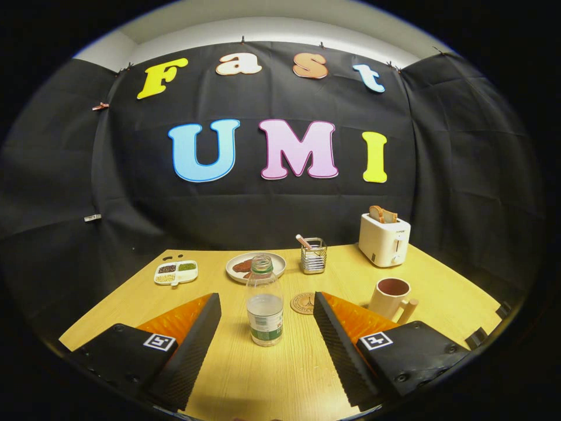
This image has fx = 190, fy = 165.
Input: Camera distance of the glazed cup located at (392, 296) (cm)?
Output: About 27.5 centimetres
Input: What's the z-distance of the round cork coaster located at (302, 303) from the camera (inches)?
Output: About 16.0 inches
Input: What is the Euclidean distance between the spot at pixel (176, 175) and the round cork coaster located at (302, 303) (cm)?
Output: About 72.5 centimetres
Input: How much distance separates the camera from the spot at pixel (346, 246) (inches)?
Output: About 30.5 inches
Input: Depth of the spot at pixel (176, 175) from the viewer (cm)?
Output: About 71.8 centimetres
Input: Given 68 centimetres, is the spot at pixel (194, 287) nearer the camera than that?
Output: Yep
